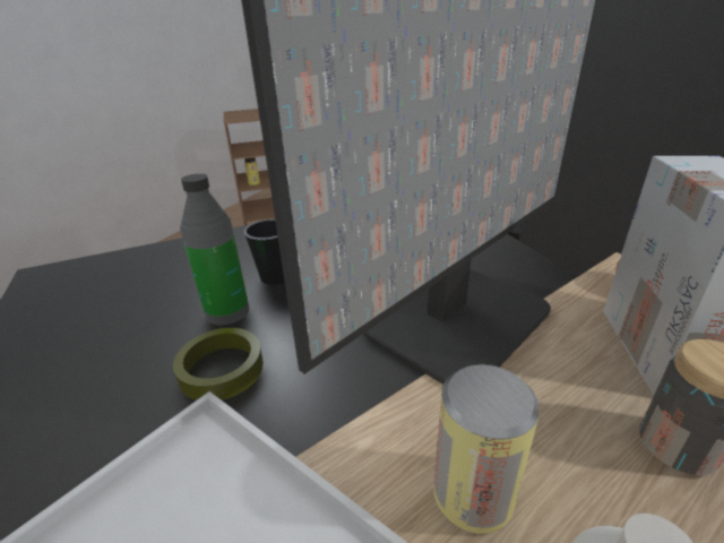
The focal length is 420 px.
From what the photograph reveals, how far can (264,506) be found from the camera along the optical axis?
35.3cm

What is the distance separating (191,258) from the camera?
0.525 meters

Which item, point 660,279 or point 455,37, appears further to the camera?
point 660,279

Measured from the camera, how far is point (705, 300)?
0.372m

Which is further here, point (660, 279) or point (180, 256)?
point (180, 256)

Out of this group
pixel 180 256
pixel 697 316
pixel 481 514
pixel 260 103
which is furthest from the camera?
pixel 180 256

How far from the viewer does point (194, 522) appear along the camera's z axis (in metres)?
0.344

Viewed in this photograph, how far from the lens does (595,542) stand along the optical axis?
0.221 metres

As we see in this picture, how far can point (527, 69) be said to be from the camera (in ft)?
1.503

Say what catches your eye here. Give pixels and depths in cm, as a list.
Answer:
- monitor [412,164]: 36.8 cm
- cup [265,250]: 61.4 cm
- can [482,446]: 27.5 cm

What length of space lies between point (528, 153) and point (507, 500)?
1.320ft

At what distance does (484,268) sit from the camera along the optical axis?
0.673 metres

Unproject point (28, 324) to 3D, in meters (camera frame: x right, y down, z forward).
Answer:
(-0.466, 0.074, 0.590)

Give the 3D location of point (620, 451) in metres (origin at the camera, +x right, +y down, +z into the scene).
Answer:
(0.237, 0.166, 0.387)

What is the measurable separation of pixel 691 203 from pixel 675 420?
0.196 metres

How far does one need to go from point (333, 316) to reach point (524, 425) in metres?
0.168

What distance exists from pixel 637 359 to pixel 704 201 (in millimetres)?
190

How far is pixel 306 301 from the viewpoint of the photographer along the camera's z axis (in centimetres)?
32.9
